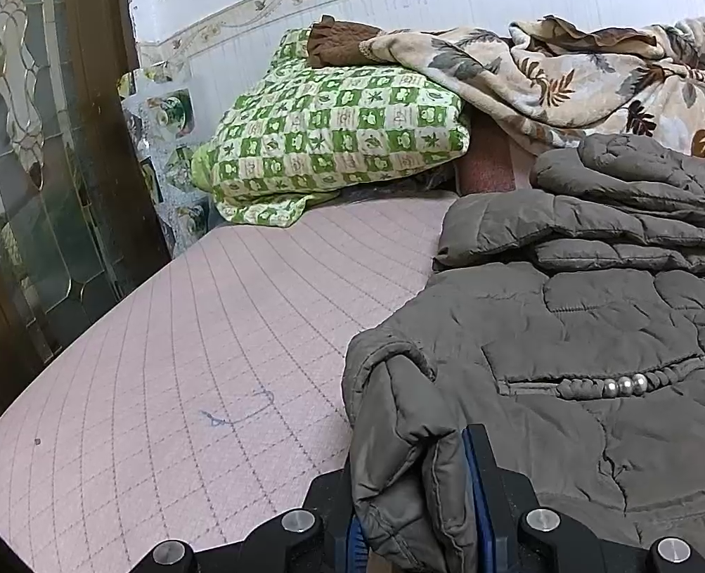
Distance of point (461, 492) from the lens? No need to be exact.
Approx. 0.08 m.

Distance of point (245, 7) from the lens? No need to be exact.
Approx. 0.98 m.

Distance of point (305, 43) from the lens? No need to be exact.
Approx. 0.85 m.

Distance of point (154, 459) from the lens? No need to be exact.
Approx. 0.27 m.

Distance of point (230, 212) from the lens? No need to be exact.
Approx. 0.82 m.

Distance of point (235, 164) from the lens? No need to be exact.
Approx. 0.76 m.

